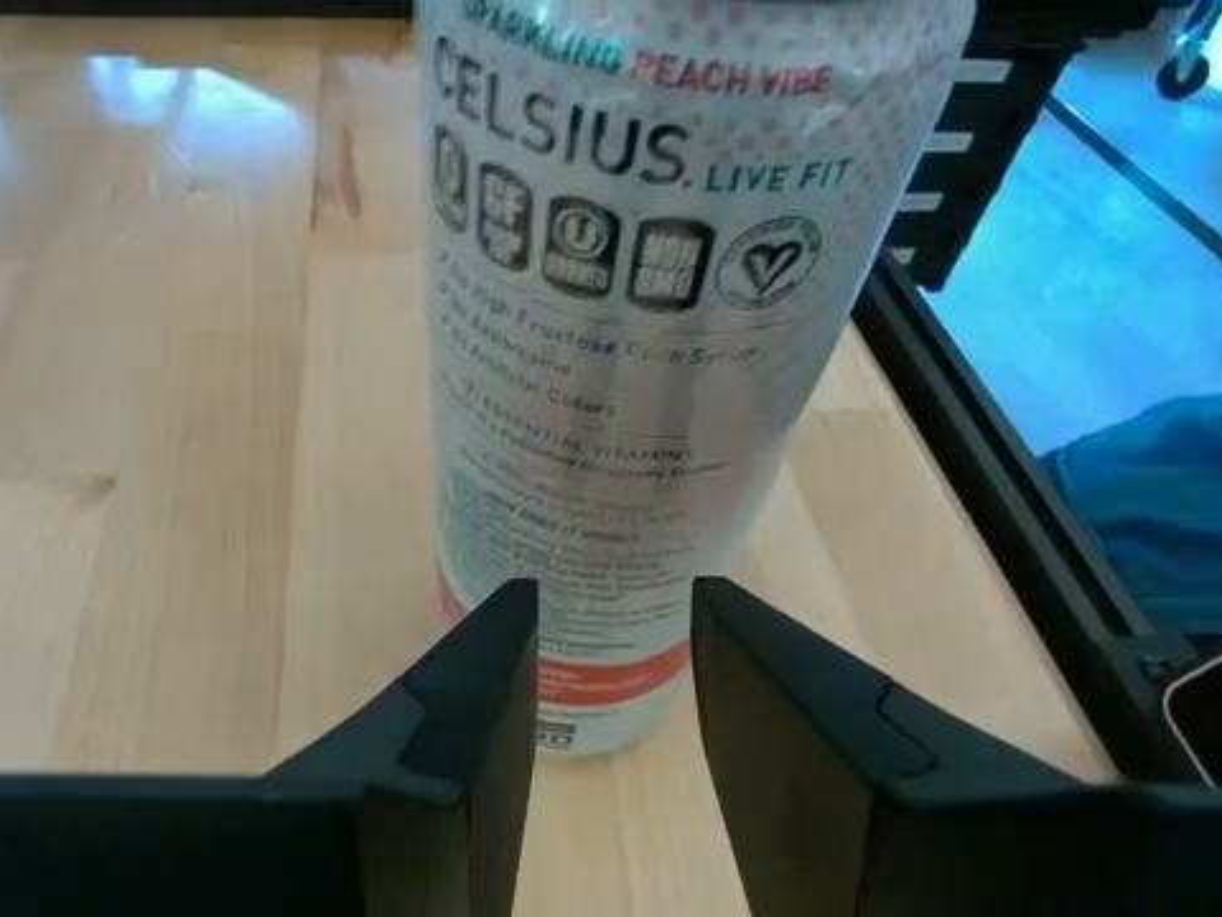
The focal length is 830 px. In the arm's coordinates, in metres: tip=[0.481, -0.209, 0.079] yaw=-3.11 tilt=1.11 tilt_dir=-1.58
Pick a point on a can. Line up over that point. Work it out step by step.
Can: at (675, 141)
Going straight down, the gripper lands at: (550, 834)
Gap right in the picture: about -0.001 m
Gap up in the picture: about 0.015 m
Picture right, in the arm's axes = (cos(yaw), sin(yaw)) = (cos(-3.11), sin(-3.11)) = (-1.000, -0.032)
Picture up, in the arm's axes = (-sin(yaw), cos(yaw)) = (0.032, -1.000)
Move = gap right * picture right + gap up * picture up = -0.001 * (-1.000, -0.032) + 0.015 * (0.032, -1.000) = (0.001, -0.015) m
Goal = tip + move = (0.481, -0.209) + (0.001, -0.015) = (0.482, -0.224) m
Length of the move = sqrt(0.001^2 + (-0.015)^2) = 0.015 m
Lined up before the move (within 0.02 m)? 0.015 < 0.02, so yes
